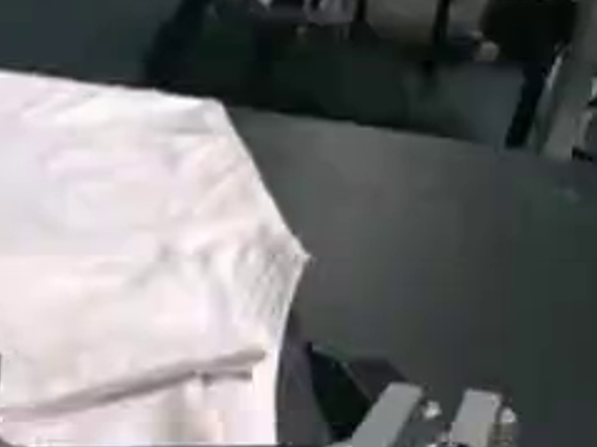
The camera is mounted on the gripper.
Operator: How far into the scene is the spot at x=143, y=113, counting from the camera?
Robot: 53 centimetres, roughly.
Operator: How far into the scene is the spot at x=18, y=43, counting from the camera?
Robot: 319 centimetres, roughly.
Operator: How far into the scene is the spot at x=520, y=128, counting from the camera?
Robot: 259 centimetres, roughly.
Operator: How far into the scene is the spot at x=96, y=53, counting from the camera?
Robot: 320 centimetres, roughly.
Operator: How far into the scene is the spot at x=515, y=290, counting from the camera?
Robot: 42 centimetres, roughly.
Operator: How far into the scene is the spot at x=458, y=173, counting from the camera?
Robot: 53 centimetres, roughly.
Operator: Find the depth of the spot at x=588, y=230.
Robot: The spot at x=588, y=230 sits about 49 centimetres away.
Operator: Based on this photo, what's the distance between the spot at x=143, y=113 and the spot at x=515, y=290?
Robot: That's roughly 25 centimetres.
